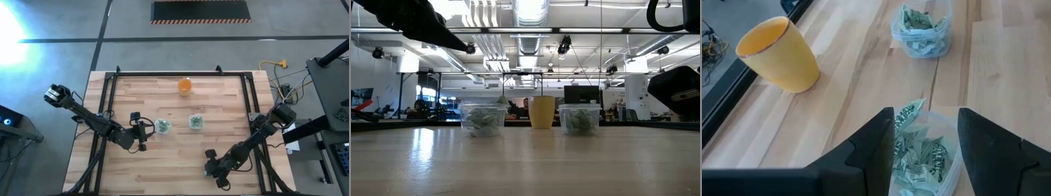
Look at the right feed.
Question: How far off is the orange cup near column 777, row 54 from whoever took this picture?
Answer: The camera is 33.1 cm from the orange cup near column 777, row 54.

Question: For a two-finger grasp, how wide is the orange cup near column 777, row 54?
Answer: 7.9 cm or so.

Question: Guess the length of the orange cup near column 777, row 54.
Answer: About 12.3 cm, I think.

